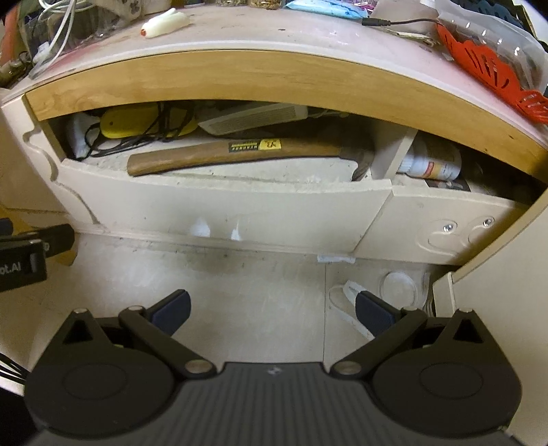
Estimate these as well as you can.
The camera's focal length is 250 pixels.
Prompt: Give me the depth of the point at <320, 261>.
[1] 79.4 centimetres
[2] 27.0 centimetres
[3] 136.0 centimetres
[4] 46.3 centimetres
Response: 4

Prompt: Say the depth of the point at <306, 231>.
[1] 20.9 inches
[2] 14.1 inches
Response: 2

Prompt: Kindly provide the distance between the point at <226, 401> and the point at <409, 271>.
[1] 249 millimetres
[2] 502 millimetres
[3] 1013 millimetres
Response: 2

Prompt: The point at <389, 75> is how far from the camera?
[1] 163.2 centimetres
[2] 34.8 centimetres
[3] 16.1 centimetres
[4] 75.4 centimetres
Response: 3

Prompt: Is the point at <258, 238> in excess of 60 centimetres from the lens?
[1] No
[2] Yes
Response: 1

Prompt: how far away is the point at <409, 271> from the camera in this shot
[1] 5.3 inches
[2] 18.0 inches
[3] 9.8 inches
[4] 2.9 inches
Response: 2

